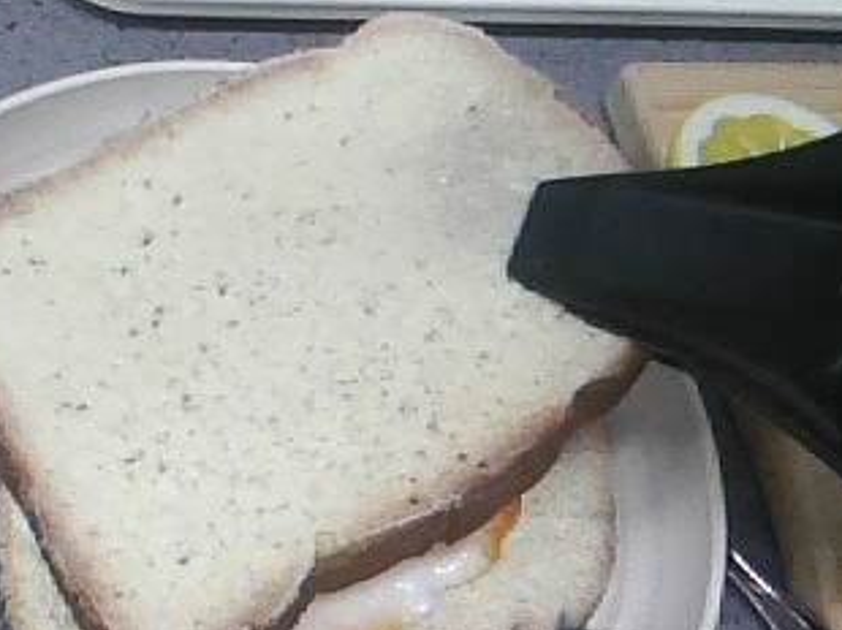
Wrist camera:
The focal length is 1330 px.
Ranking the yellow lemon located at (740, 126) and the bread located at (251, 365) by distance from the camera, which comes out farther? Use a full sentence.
As for the yellow lemon located at (740, 126) and the bread located at (251, 365), the farther away is the yellow lemon.
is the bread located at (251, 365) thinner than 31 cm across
yes
